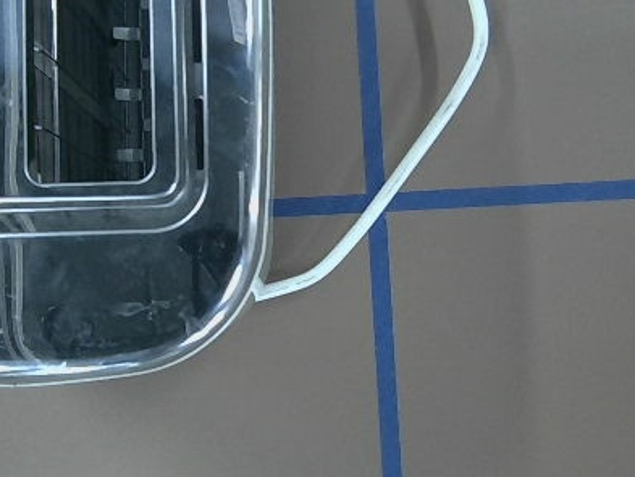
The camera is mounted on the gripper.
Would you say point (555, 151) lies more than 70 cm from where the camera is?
No.
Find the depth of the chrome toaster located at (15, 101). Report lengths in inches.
8.2 in.
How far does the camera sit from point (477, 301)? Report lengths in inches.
15.6 in.
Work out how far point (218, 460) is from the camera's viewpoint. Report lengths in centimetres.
38.4 cm.
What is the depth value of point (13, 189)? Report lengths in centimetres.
20.7 cm.
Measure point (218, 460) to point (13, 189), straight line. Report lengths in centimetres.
22.2 cm.
